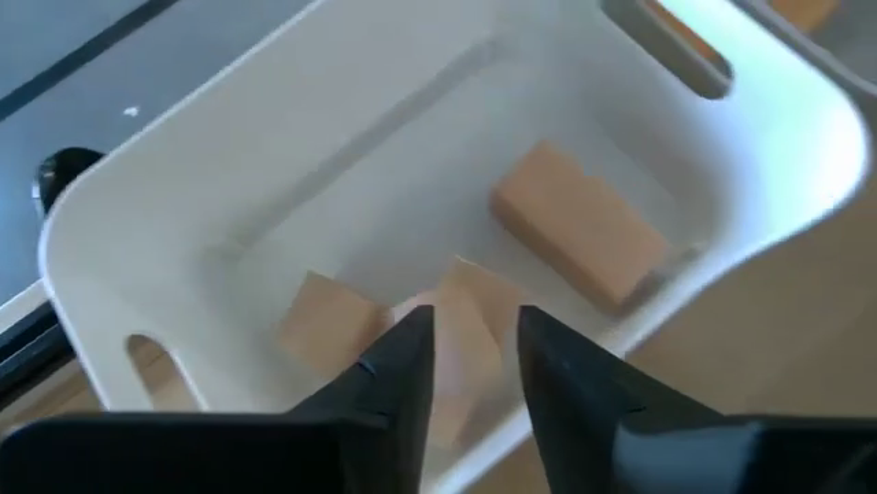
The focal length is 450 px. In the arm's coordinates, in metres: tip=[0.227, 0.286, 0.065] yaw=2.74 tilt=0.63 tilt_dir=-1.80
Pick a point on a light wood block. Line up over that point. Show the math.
Light wood block: pixel (466, 294)
Spot straight below the gripper: (489, 342)
Offset right in the image ≈ -0.007 m
Offset up in the image ≈ 0.017 m
Image right, in the arm's axes = (cos(yaw), sin(yaw)) = (cos(2.74), sin(2.74)) = (-0.920, 0.391)
Image up, in the arm's axes = (-sin(yaw), cos(yaw)) = (-0.391, -0.920)
Move = offset right · image right + offset up · image up = -0.007 · (-0.920, 0.391) + 0.017 · (-0.391, -0.920) = (0.000, -0.018) m
Target = tip + move = (0.227, 0.286) + (0.000, -0.018) = (0.227, 0.268) m
Distance to move = √(0.000² + (-0.018)²) = 0.018 m
Already lined up (within 0.02 m)? 0.018 < 0.02, so yes
